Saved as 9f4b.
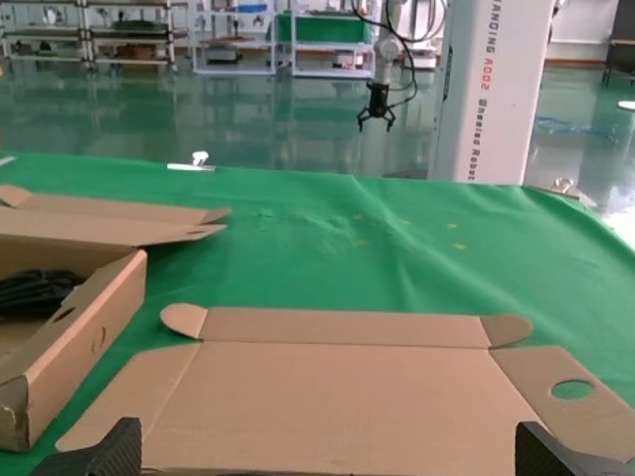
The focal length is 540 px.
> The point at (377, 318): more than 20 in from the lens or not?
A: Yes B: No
B: No
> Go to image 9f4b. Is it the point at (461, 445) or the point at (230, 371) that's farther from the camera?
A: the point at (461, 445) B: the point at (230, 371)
B: the point at (230, 371)
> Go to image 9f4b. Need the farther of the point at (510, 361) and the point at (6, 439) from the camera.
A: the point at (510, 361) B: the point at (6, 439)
A: the point at (510, 361)
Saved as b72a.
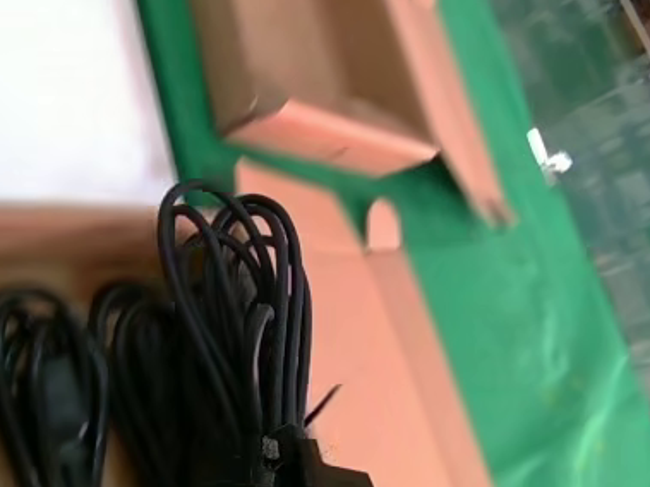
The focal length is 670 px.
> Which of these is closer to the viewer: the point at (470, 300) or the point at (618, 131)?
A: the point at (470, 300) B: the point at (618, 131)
A: the point at (470, 300)
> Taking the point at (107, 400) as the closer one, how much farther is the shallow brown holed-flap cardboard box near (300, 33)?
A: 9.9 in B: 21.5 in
A: 9.9 in
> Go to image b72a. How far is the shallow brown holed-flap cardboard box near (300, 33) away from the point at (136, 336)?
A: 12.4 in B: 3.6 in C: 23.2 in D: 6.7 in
A: 12.4 in
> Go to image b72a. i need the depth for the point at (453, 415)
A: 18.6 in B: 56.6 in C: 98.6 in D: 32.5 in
A: 18.6 in
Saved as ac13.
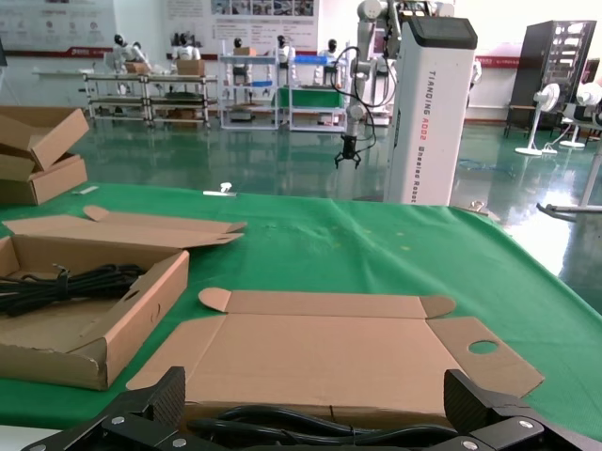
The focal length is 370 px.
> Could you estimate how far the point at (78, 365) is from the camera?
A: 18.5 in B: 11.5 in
B: 11.5 in
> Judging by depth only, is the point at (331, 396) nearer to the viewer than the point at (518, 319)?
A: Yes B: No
A: Yes
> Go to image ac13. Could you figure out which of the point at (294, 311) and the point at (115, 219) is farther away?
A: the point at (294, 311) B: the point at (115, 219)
B: the point at (115, 219)
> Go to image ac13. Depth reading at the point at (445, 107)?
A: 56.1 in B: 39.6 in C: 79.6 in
A: 56.1 in
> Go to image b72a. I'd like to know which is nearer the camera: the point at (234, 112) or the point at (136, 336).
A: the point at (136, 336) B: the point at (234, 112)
A: the point at (136, 336)
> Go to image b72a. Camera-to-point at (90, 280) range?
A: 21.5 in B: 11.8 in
B: 11.8 in
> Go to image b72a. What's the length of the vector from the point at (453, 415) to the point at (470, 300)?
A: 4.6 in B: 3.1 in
A: 4.6 in
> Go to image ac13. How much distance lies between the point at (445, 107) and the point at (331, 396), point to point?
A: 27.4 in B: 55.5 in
B: 55.5 in
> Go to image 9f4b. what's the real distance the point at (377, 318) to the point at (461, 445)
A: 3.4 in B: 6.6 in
B: 6.6 in
